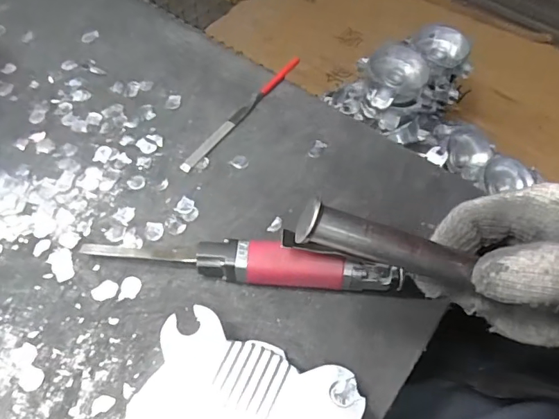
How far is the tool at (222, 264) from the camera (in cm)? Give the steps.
Opposite edges: (79, 251), (403, 272)
Physical span parallel to the image plane ≈ 25.1 cm
Span in pixels = √((403 - 79)² + (272 - 251)²) = 325 px
Focal length ≈ 470 px
Depth = focal length × physical span / span in pixels = 470 × 25.1 / 325 = 36.3 cm
